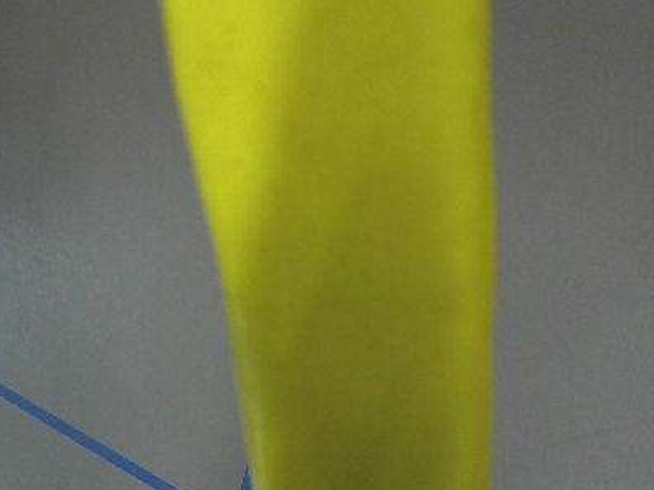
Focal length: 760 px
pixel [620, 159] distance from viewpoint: 33.6 cm
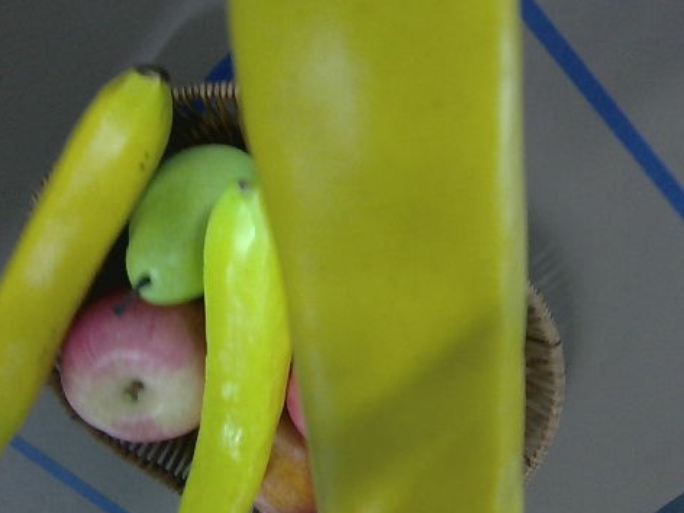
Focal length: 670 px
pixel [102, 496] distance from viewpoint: 45.5 cm
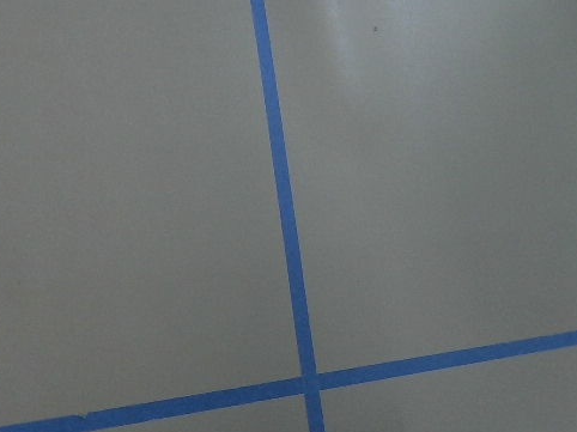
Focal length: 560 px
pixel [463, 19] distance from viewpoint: 44.5 cm
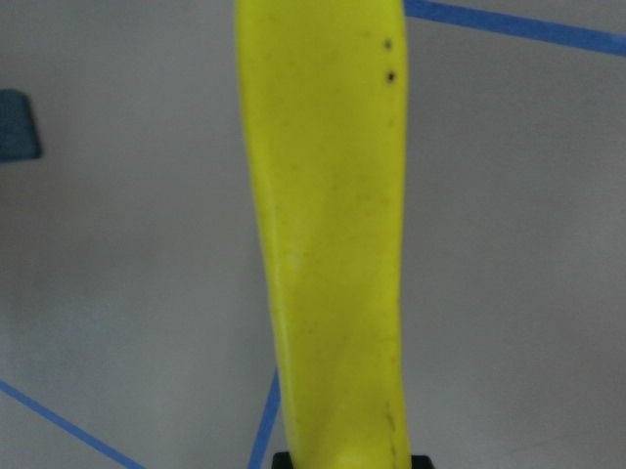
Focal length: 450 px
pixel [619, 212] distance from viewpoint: 24.3 cm
